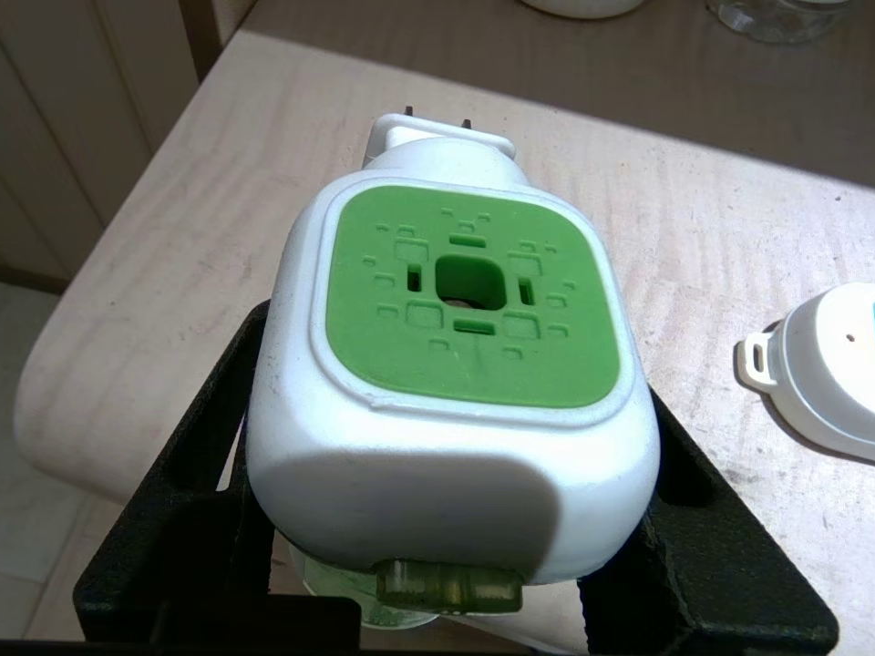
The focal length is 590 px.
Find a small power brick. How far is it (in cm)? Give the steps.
Pixel: (848, 365)
Opposite edges: (835, 450), (873, 284)
Apparent size = √((873 - 835)² + (450 - 284)²) = 170 px
Physical size ≈ 5.4 cm
Depth = focal length · physical size / apparent size = 590 · 5.4 / 170 = 18.7 cm
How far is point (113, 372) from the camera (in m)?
0.186
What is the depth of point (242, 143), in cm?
23.4
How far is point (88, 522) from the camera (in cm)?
86.6
